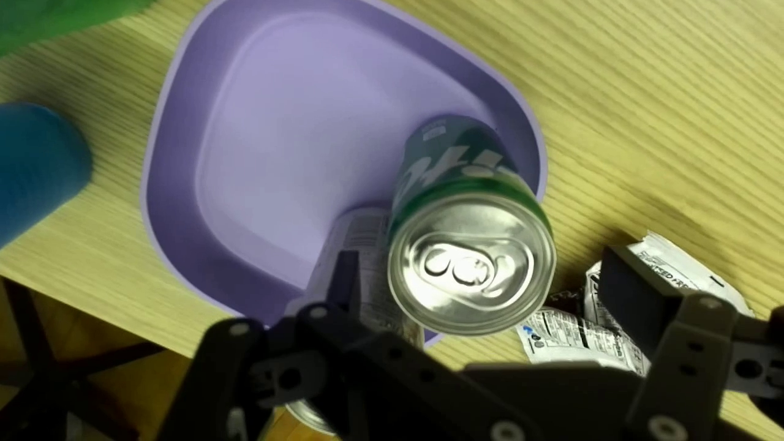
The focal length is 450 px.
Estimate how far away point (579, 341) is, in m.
0.237
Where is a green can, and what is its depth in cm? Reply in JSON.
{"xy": [452, 162], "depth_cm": 15.5}
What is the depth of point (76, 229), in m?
0.273
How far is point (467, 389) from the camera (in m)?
0.078
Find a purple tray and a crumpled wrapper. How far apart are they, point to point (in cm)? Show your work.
Purple tray: pixel (275, 122), depth ≈ 23.5 cm
Crumpled wrapper: pixel (582, 343), depth ≈ 23.6 cm
Offset across the image ≈ 19.9 cm
Depth offset = 23.6 − 23.5 = 0.1 cm
Straight-line distance = √(offset across the image² + depth offset²) = √(19.9² + 0.1²) = 19.9 cm
